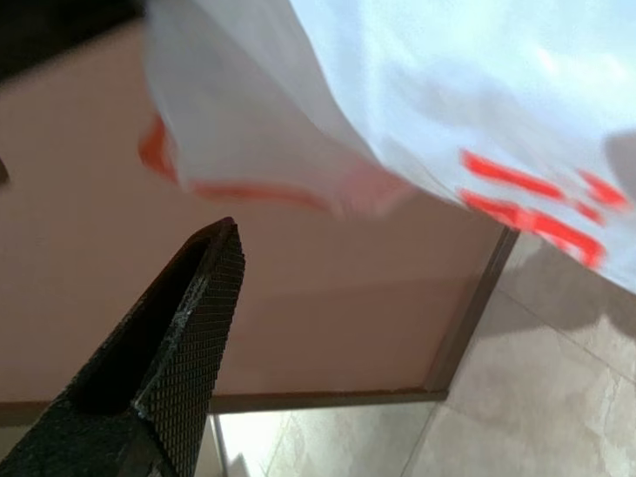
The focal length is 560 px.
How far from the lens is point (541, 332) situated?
67.8 centimetres

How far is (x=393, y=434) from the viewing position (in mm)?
876

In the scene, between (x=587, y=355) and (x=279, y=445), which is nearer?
(x=587, y=355)

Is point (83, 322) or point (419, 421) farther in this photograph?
point (419, 421)

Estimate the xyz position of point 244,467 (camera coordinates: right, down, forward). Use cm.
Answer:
(-15.4, 49.7, 124.4)

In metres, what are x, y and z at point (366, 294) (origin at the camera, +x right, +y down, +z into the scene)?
(0.058, 0.066, 0.659)

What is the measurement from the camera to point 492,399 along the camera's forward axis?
72.9cm

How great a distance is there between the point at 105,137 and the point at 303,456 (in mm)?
799

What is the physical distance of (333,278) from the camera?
625 mm

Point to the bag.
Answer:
(551, 74)

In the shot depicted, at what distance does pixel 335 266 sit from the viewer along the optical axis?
2.023 ft

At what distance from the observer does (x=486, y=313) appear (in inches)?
29.86

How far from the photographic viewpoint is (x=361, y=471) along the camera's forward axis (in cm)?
92.5

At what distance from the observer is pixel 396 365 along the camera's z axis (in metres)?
0.743

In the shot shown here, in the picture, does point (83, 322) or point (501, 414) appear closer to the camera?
point (83, 322)

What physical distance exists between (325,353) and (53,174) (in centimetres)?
34.8

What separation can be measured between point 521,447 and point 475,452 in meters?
0.079

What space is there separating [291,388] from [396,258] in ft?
0.639
